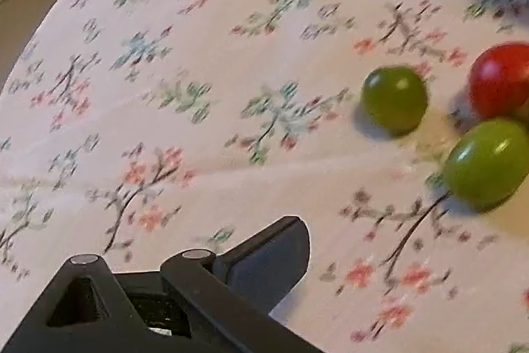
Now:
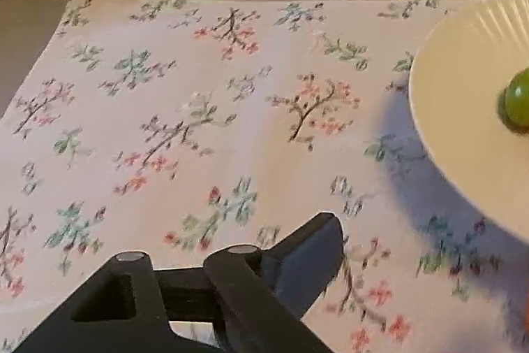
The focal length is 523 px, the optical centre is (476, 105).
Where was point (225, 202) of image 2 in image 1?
[285, 0]
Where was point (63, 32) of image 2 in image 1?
out of view
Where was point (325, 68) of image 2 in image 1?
out of view
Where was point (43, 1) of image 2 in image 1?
out of view
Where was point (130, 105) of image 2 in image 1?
out of view
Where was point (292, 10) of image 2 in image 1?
out of view
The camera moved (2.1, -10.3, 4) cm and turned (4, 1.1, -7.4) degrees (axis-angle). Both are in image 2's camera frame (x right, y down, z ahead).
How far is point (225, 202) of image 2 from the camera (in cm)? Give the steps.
Same point in image 1: (285, 0)
Lens distortion: too large to triangulate
Depth ~ 24.0 cm
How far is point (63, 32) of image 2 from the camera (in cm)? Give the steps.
Same point in image 1: out of view, so can't triangulate
Depth ~ 30.9 cm
